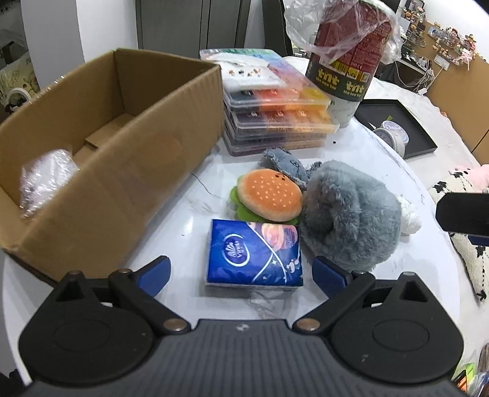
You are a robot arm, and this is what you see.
> Report x, y, z in cm for the plush burger, relative to the camera, with axes x right, y down, z forward.
[2.3, -0.7, 18.6]
> Can you work out the 3D position of the grey furry plush relative to the camera? Please use x right, y down, z forward and give the numbers in cm.
[7.3, 0.5, 13.9]
> Along the camera axes (x right, y down, z forward), how far is the blue tissue pack from the camera in each direction? Give signed values in cm.
[1.0, 3.6, 16.4]
